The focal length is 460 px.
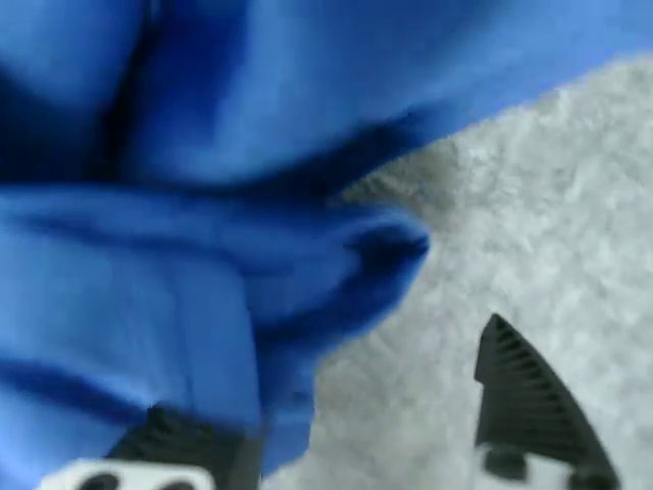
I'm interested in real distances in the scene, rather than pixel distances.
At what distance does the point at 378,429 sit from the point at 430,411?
0.020 meters

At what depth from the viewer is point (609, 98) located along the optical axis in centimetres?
11.3

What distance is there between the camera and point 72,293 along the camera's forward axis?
85 millimetres

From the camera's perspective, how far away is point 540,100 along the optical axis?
113 mm

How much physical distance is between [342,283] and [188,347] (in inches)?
1.78

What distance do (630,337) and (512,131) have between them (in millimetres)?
82

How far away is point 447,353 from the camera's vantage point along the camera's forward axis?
150mm

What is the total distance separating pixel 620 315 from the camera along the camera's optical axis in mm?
142

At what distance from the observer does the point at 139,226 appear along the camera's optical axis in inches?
3.45

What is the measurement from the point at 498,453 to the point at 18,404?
0.087 metres

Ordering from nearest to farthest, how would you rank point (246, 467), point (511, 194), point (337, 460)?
point (246, 467) < point (511, 194) < point (337, 460)

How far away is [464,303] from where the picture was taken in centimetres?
14.1

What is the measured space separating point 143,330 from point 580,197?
0.113 meters

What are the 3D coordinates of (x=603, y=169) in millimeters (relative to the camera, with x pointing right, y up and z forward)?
(74, 18, 122)

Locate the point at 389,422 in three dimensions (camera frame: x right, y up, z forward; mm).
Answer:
(25, -64, 165)

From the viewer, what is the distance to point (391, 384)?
6.16 inches

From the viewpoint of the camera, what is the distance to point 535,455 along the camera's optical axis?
7.8cm

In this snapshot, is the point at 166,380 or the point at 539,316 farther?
the point at 539,316

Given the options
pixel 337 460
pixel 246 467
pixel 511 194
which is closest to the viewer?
pixel 246 467

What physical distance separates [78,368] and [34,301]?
15mm

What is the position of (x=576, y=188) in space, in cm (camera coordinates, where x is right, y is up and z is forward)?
(6.9, 1.4, 12.4)

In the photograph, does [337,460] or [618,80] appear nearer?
[618,80]
